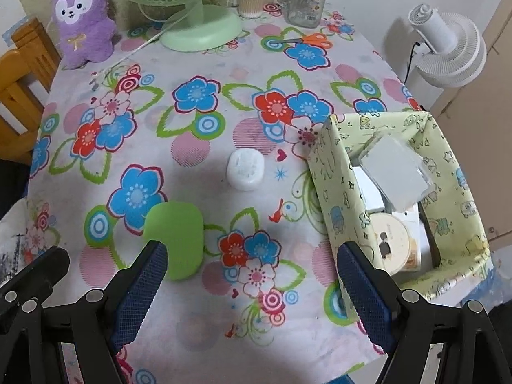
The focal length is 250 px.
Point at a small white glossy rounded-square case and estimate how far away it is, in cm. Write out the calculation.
Pixel: (246, 168)
Opposite edges: (242, 190), (248, 147)
Span in pixels = √((248 - 242)² + (190 - 147)²) = 43 px
True span ≈ 5.4 cm
Depth = focal length · true span / span in pixels = 250 · 5.4 / 43 = 31.4 cm
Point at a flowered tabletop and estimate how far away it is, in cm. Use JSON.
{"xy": [213, 306], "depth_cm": 24.7}
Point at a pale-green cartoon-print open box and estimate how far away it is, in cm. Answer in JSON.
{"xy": [339, 184], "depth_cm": 22.5}
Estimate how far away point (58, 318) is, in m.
0.055
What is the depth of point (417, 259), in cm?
24.0
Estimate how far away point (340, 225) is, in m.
0.233
